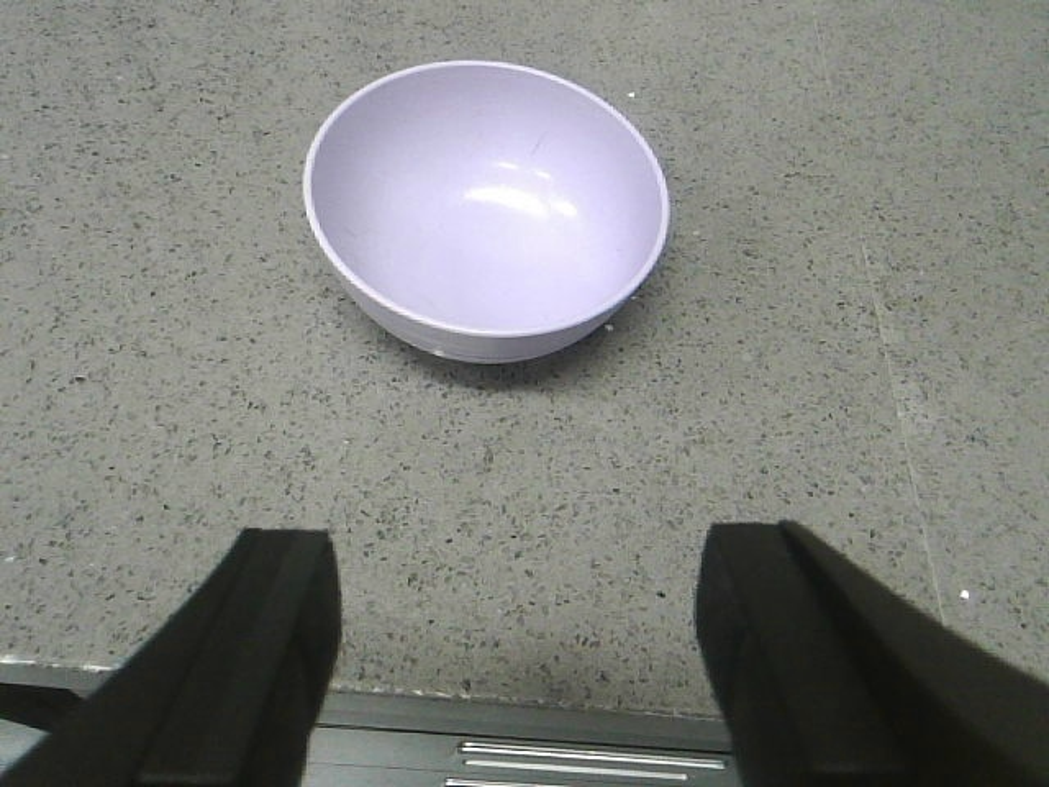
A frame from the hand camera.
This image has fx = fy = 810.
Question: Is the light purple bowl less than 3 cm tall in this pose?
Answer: No

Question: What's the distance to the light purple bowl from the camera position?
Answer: 34.1 cm

